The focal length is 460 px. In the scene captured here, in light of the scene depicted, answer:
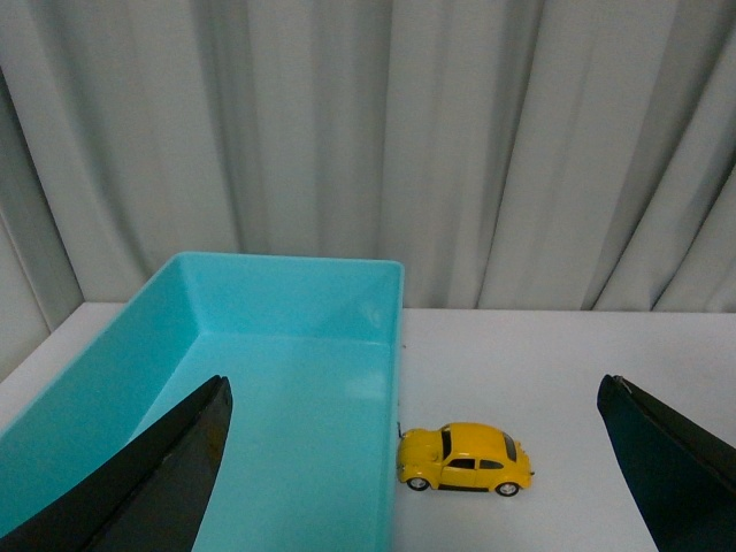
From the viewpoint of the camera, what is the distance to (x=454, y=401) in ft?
1.472

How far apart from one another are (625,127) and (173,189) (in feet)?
1.497

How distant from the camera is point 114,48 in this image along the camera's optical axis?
1.379ft

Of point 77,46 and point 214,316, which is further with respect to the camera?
point 214,316

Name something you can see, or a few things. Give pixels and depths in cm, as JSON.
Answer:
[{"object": "yellow beetle toy", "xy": [464, 458], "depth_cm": 34.5}, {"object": "turquoise bin", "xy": [288, 380], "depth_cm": 46.3}]

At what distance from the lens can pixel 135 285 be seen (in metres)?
0.566

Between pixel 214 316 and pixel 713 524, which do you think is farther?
pixel 214 316

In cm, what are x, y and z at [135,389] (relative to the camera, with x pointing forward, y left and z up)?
(40.6, 20.7, -9.5)

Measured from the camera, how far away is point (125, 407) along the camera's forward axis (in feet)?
1.288

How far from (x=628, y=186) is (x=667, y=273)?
14.4 centimetres

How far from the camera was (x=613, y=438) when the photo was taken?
9.6cm

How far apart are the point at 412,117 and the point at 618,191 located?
0.749ft

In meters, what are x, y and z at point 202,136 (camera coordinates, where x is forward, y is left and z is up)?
(0.450, 0.162, 0.144)

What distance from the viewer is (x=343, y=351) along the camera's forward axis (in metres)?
0.502

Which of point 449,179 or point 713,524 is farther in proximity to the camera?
point 449,179

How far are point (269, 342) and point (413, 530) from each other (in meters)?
0.255

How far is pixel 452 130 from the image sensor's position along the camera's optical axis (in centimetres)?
44.7

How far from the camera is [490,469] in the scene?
347 millimetres
